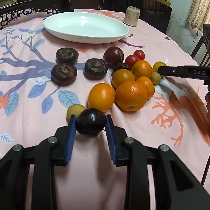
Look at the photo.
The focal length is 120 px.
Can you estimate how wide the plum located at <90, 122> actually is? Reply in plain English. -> Around 1.1 inches across.
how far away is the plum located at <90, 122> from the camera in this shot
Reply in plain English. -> Close to 4.1 inches.
